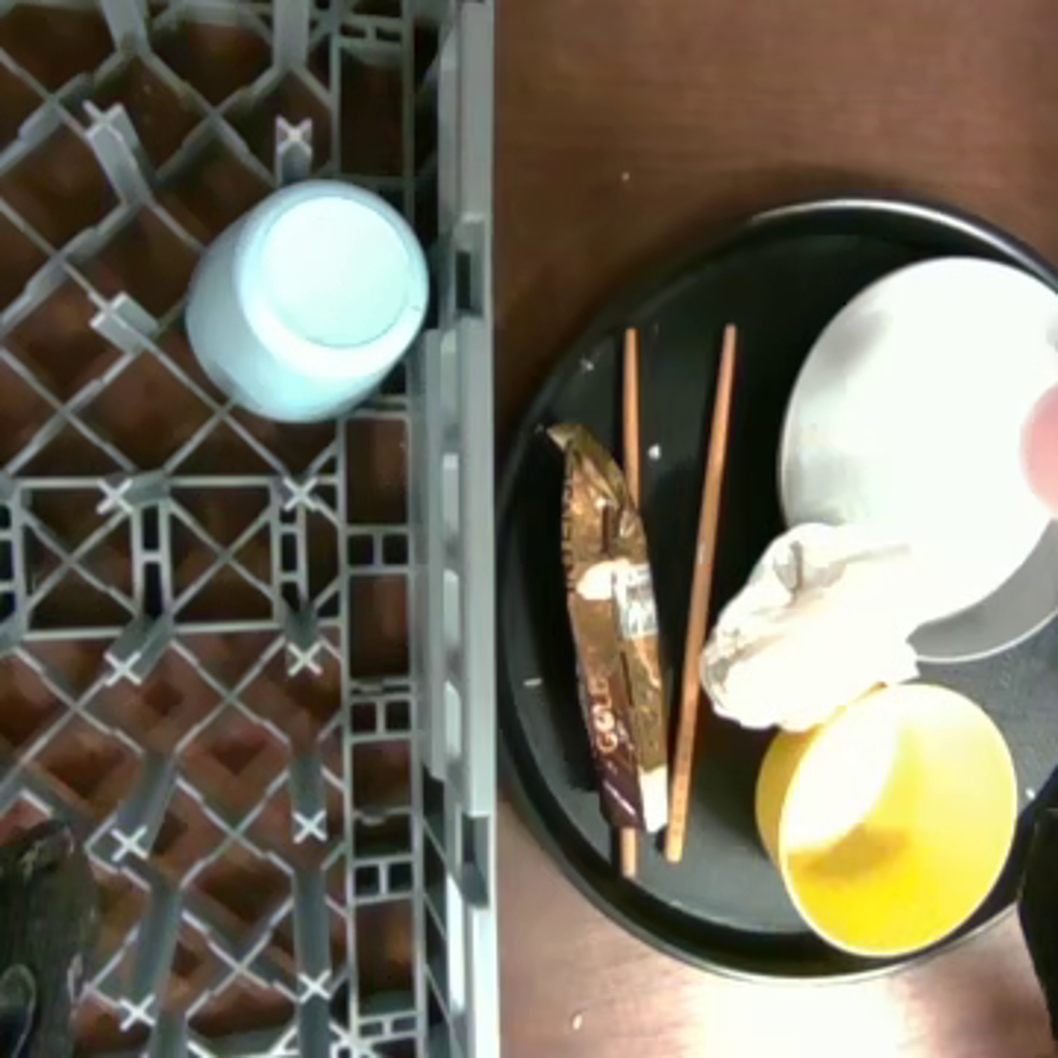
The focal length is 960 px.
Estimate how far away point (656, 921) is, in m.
0.425
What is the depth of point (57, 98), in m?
0.326
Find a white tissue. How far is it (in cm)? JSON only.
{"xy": [809, 642], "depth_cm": 39.1}
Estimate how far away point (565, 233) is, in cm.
40.4
